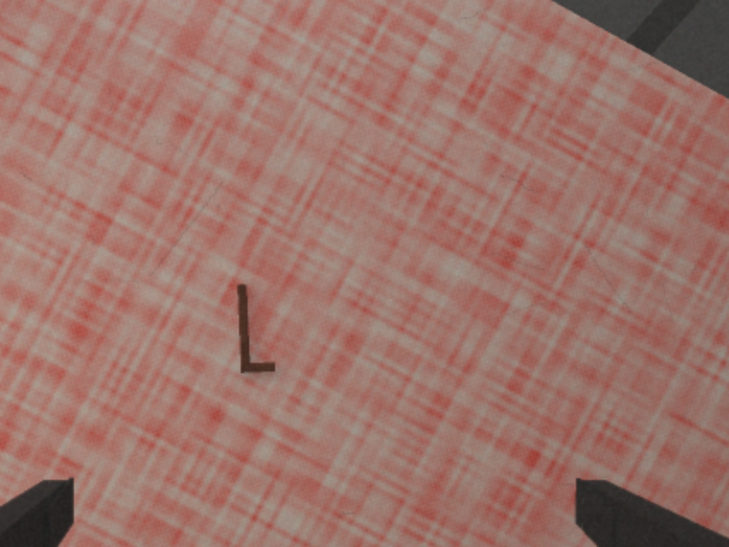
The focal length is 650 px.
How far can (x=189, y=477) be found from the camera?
0.244m

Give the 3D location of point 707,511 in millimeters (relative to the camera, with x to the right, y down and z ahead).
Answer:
(130, 90, 271)

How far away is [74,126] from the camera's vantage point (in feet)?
0.740

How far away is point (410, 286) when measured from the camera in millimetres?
248

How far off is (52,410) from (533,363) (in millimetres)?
181

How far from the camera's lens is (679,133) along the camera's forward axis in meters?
0.255

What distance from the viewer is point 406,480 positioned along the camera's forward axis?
0.255 m

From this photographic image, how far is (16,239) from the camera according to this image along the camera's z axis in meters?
0.227

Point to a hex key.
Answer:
(245, 336)

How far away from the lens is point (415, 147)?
243 millimetres

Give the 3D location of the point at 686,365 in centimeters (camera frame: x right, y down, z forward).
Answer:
(12.1, 3.4, 26.5)

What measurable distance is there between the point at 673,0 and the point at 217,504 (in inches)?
10.11

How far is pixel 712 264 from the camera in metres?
0.262
